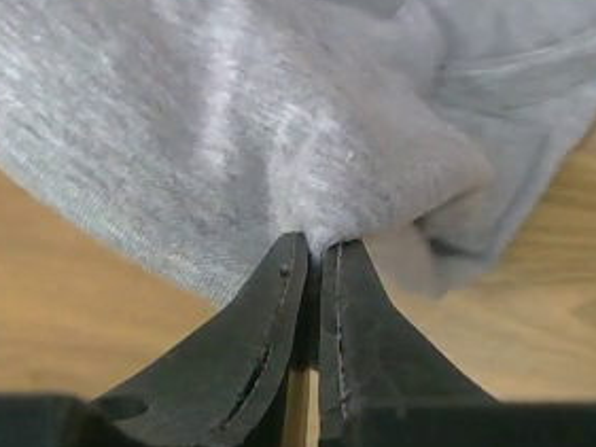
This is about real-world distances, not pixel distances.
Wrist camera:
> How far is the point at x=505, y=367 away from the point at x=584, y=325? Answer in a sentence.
They're about 33 mm apart.
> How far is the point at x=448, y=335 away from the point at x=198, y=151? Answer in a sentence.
They're about 177 mm apart.
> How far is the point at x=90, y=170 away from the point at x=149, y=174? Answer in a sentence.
They're about 11 mm apart.
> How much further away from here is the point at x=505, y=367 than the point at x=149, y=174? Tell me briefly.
Roughly 145 mm.
